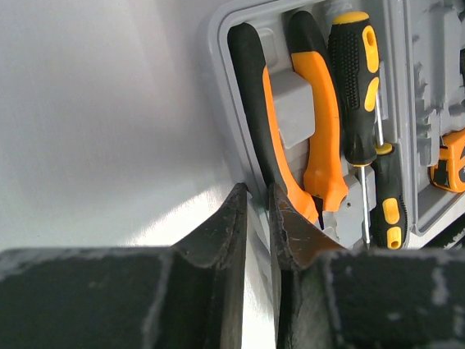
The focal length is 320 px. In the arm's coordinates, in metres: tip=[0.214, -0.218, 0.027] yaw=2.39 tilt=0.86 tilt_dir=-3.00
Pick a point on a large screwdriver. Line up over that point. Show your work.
Large screwdriver: at (353, 49)
Going straight down, the gripper lands at: (257, 192)
Gap right in the image ≈ 0.052 m
Gap up in the image ≈ 0.065 m
Image right, in the arm's axes = (cos(yaw), sin(yaw)) = (cos(2.39), sin(2.39)) = (-0.731, 0.683)
Image up, in the arm's axes = (-sin(yaw), cos(yaw)) = (-0.683, -0.731)
Move = gap right * image right + gap up * image up = 0.052 * (-0.731, 0.683) + 0.065 * (-0.683, -0.731) = (-0.082, -0.012) m
Goal = tip + move = (0.214, -0.218) + (-0.082, -0.012) = (0.132, -0.230) m
Distance to move = sqrt((-0.082)^2 + (-0.012)^2) = 0.083 m
Lined up before the move (within 0.02 m)? 0.083 >= 0.02, so no
